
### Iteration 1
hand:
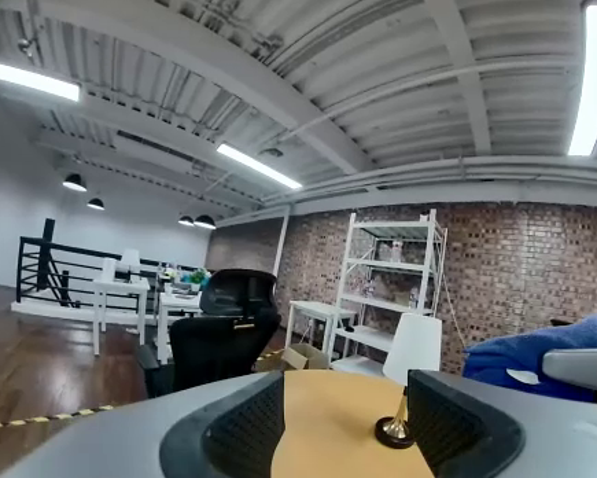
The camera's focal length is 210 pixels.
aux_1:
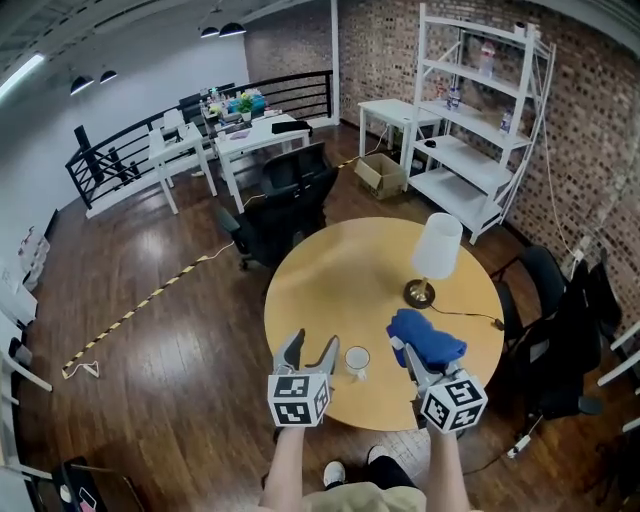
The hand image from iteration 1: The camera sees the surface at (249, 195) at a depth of 439 centimeters.

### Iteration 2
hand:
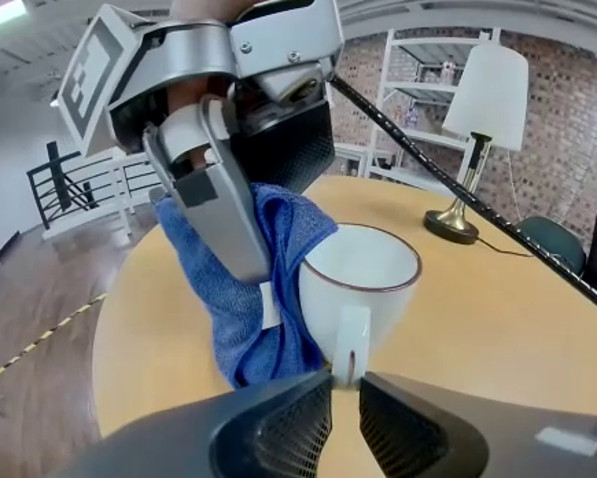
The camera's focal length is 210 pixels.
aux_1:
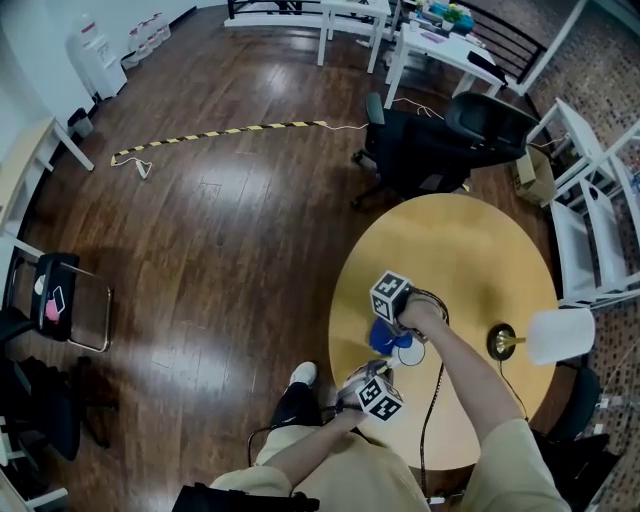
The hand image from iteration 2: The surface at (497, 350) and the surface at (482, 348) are 2 centimeters apart.
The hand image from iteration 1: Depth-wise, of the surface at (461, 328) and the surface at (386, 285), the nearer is the surface at (461, 328).
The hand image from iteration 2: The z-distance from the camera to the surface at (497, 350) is 13 centimeters.
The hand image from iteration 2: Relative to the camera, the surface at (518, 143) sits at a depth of 23 centimeters.
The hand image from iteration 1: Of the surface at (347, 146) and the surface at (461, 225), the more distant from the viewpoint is the surface at (347, 146).
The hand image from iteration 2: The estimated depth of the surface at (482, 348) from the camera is 14 centimeters.
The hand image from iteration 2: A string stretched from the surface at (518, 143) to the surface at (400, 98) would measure 245 centimeters.
